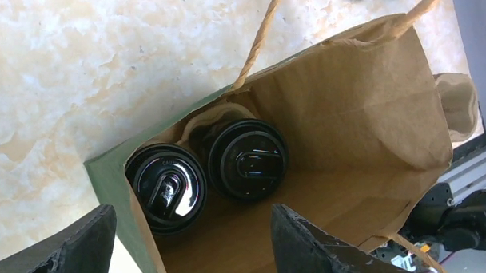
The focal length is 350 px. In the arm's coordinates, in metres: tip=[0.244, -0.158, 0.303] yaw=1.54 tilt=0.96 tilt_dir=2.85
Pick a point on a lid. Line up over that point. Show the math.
Lid: at (248, 153)
Where the gripper would land: (112, 192)
Offset right in the picture ≈ 0.119 m
Offset up in the picture ≈ 0.041 m
Picture right, in the arm's axes = (cos(yaw), sin(yaw)) = (cos(1.54), sin(1.54)) = (0.031, 1.000)
Picture up, in the arm's axes = (-sin(yaw), cos(yaw)) = (-1.000, 0.031)
Move = offset right · picture right + offset up · picture up = 0.119 · (0.031, 1.000) + 0.041 · (-1.000, 0.031) = (-0.037, 0.120) m
Goal = tip + move = (0.244, -0.158) + (-0.037, 0.120) = (0.207, -0.038) m
Distance to move = √((-0.037)² + 0.120²) = 0.126 m
Lined up before the move (within 0.02 m)? 0.126 ≥ 0.02, so no
